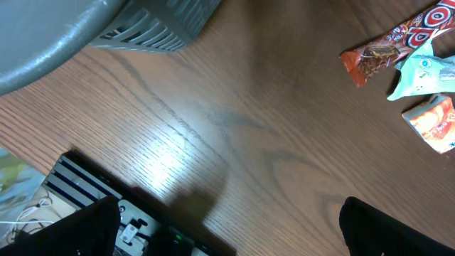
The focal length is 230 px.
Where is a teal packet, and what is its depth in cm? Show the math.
Pixel: (427, 78)
Endpoints: (417, 49), (423, 94)
Apparent size = sqrt((423 - 417)^2 + (94 - 49)^2) = 45 px
True size ≈ 5.7 cm
Depth = focal length * true size / apparent size = 230 * 5.7 / 45 = 29.1 cm
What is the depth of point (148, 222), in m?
0.329
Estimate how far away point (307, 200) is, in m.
0.353
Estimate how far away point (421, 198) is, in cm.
35.0
